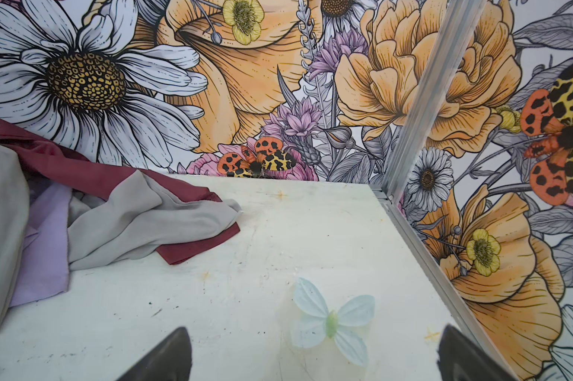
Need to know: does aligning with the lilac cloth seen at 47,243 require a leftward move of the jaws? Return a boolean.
true
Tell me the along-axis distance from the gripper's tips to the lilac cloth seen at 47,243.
16.4 cm
